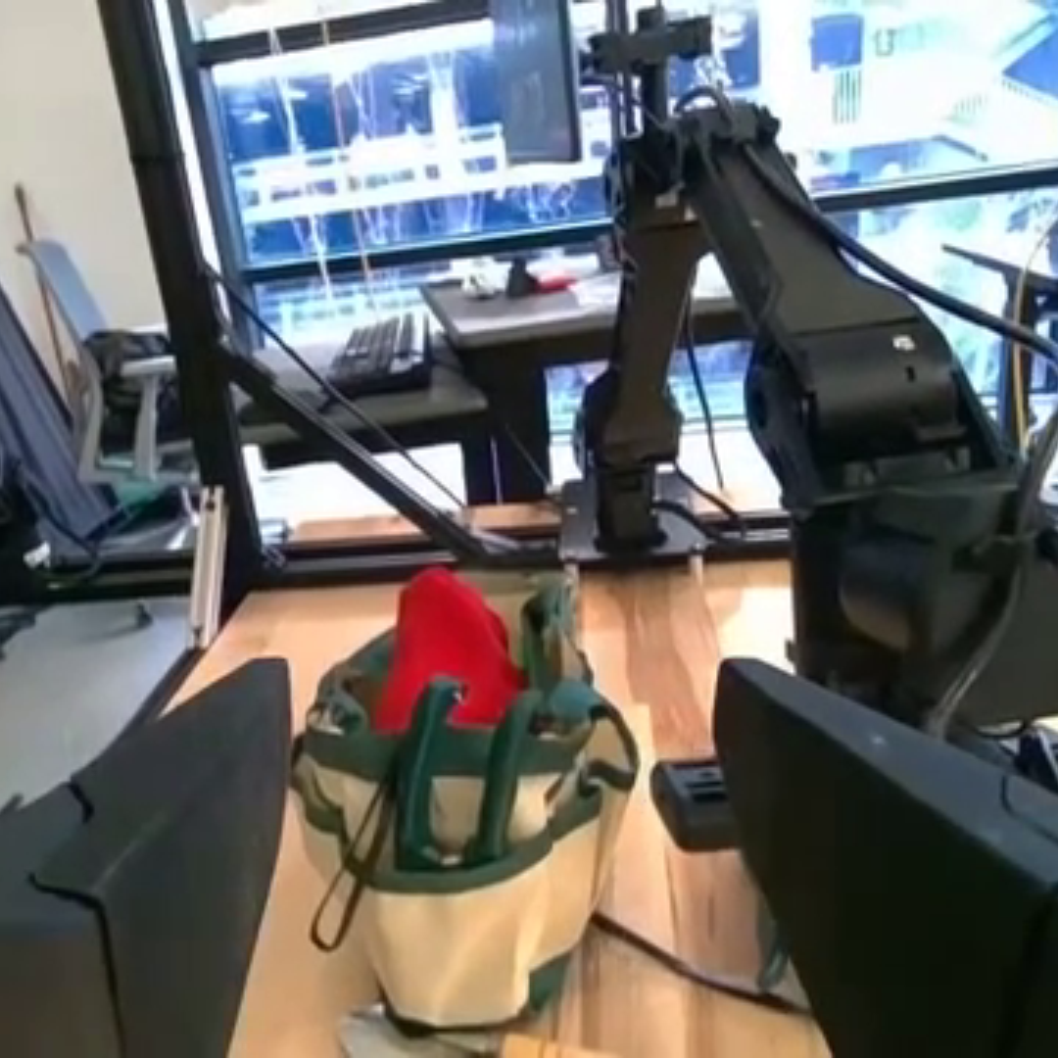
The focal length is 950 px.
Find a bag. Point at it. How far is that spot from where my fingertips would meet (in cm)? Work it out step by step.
Where the fingertips would meet: at (521, 687), depth ≈ 10.9 cm
Bag: at (459, 818), depth ≈ 36.7 cm
Forward = object depth - fingertip depth = 36.7 - 10.9 = 25.8 cm
Right of the fingertips ≈ 0.1 cm
Down from the fingertips ≈ 9.5 cm
Distance = √(forward² + right² + down²) = √(25.8² + 0.1² + 9.5²) = 27.5 cm
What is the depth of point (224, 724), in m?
0.085
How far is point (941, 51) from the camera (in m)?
3.197
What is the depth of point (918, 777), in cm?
7.4
